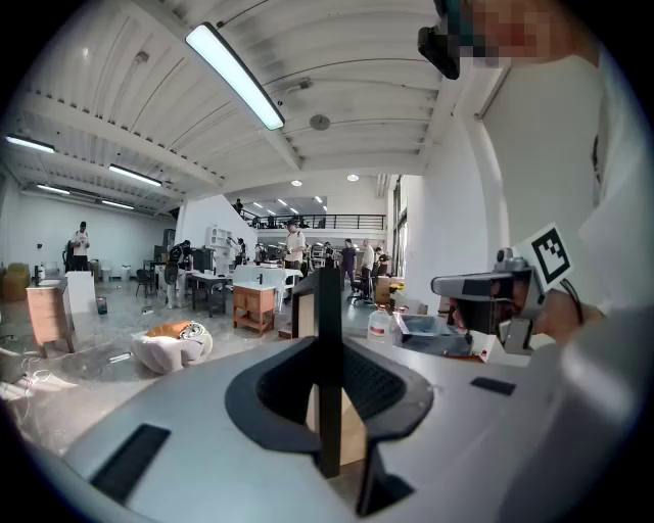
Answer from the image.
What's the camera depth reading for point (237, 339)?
Maybe 200 cm.

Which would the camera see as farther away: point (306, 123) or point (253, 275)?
That's point (253, 275).

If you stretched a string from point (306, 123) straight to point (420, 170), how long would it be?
Close to 176 cm.

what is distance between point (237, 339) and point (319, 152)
Close to 317 cm.

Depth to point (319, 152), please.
Depth: 216 cm.

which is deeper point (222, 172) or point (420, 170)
Point (222, 172) is more distant.

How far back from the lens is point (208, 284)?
Point (208, 284) sits about 264 cm away.

